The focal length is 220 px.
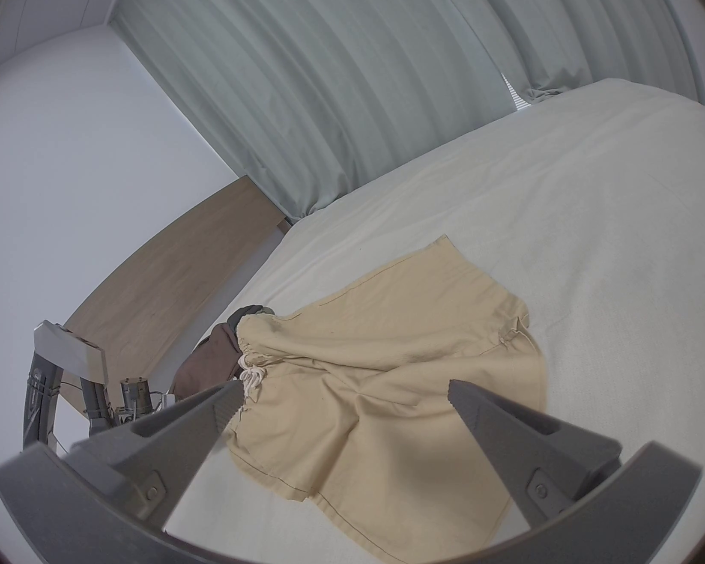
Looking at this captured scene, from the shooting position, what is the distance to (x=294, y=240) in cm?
107.1

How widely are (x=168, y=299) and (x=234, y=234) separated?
500mm

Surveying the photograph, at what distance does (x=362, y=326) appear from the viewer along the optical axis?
0.342m

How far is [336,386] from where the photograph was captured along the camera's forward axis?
253 millimetres

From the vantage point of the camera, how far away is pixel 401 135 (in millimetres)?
934

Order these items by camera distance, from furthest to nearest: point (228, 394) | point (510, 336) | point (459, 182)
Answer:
point (459, 182), point (510, 336), point (228, 394)

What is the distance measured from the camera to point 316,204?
1.316 meters

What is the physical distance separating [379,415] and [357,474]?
0.216 ft

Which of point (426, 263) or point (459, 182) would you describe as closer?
point (426, 263)

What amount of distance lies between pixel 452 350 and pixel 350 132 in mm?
1136

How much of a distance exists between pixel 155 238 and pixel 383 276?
1.049 metres

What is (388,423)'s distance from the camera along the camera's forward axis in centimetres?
19.4

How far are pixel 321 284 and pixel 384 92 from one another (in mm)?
923

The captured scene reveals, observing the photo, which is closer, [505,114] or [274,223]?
[505,114]

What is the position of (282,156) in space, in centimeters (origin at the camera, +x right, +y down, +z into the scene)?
(-41.2, -73.8, 116.2)

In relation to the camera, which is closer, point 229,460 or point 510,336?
point 510,336

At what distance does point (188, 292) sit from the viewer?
33.90 inches

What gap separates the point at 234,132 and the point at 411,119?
1.028 metres

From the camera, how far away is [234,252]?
110.0cm

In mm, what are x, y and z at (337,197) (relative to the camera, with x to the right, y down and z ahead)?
(-86, -488, 1229)

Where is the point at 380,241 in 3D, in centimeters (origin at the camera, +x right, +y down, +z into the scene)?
(6.5, -9.5, 51.6)

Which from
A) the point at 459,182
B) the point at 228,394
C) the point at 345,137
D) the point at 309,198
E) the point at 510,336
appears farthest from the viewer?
the point at 309,198

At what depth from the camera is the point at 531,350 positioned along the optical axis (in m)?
0.137
